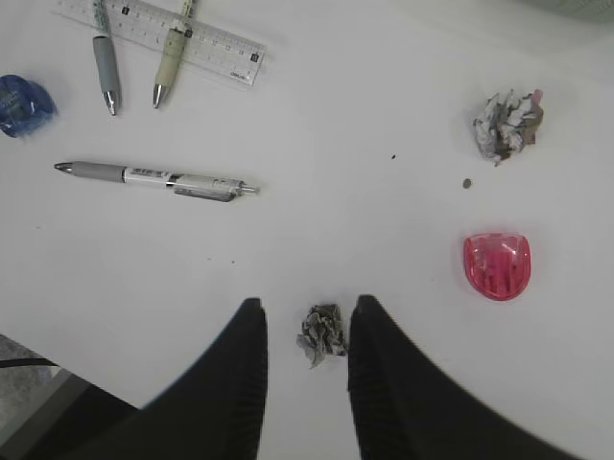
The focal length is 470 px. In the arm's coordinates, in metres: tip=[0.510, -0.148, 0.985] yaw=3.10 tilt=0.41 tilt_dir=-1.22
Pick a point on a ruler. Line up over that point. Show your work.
Ruler: pixel (214, 50)
Where the gripper would land: (346, 235)
Offset right in the image ≈ -0.092 m
Offset up in the image ≈ 0.127 m
Image right, in the arm's axes = (cos(yaw), sin(yaw)) = (cos(3.10), sin(3.10)) = (-0.999, 0.042)
Image up, in the arm's axes = (-sin(yaw), cos(yaw)) = (-0.042, -0.999)
Move = offset right × image right + offset up × image up = -0.092 × (-0.999, 0.042) + 0.127 × (-0.042, -0.999) = (0.087, -0.131) m
Target = tip + move = (0.510, -0.148) + (0.087, -0.131) = (0.597, -0.279) m
Length of the move = √(0.087² + (-0.131)²) = 0.157 m
Lined up before moving (within 0.02 m)? 0.157 ≥ 0.02, so no
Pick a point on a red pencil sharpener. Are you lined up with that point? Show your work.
Red pencil sharpener: pixel (497, 258)
Where the gripper would land: (346, 235)
Offset right in the image ≈ 0.092 m
Offset up in the image ≈ -0.011 m
Image right, in the arm's axes = (cos(yaw), sin(yaw)) = (cos(3.10), sin(3.10)) = (-0.999, 0.042)
Image up, in the arm's axes = (-sin(yaw), cos(yaw)) = (-0.042, -0.999)
Move = offset right × image right + offset up × image up = 0.092 × (-0.999, 0.042) + (-0.011) × (-0.042, -0.999) = (-0.091, 0.015) m
Target = tip + move = (0.510, -0.148) + (-0.091, 0.015) = (0.419, -0.133) m
Length of the move = √((-0.091)² + 0.015²) = 0.092 m
Lined up (within 0.02 m)? 0.092 ≥ 0.02, so no
